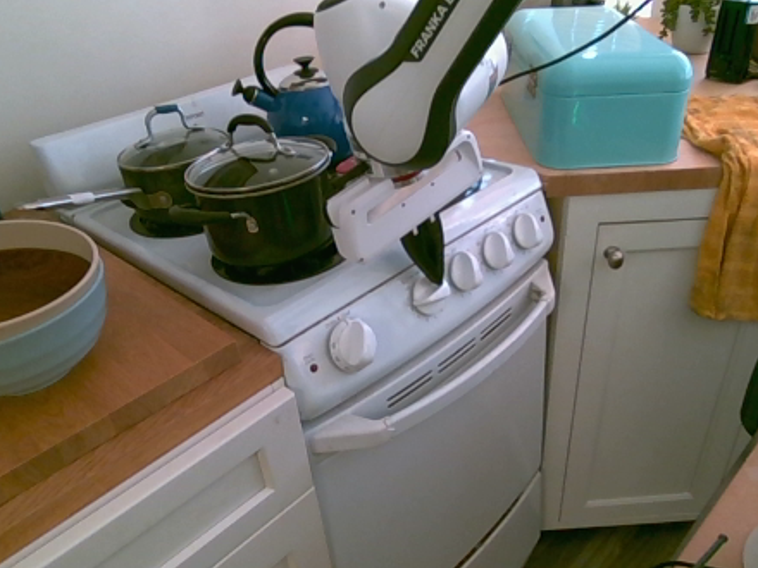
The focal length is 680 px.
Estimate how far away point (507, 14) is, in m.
0.47
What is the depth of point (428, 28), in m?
0.49
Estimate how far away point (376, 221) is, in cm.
72.9
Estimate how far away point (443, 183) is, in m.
0.77
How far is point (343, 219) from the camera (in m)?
0.70
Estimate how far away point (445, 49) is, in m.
0.50
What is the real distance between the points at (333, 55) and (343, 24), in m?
0.03
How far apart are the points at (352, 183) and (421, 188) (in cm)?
8.5
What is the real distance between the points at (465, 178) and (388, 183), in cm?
11.4
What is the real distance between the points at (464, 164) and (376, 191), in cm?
12.6
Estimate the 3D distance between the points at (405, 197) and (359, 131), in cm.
18.4
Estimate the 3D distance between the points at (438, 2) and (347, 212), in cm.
26.3
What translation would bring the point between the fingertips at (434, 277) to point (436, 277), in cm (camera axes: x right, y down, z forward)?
0.1, 0.1, -1.4
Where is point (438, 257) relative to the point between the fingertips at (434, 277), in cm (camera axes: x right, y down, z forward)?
0.3, -2.4, -2.5
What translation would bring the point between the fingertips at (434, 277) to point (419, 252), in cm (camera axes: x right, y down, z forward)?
-2.1, -2.8, -4.7
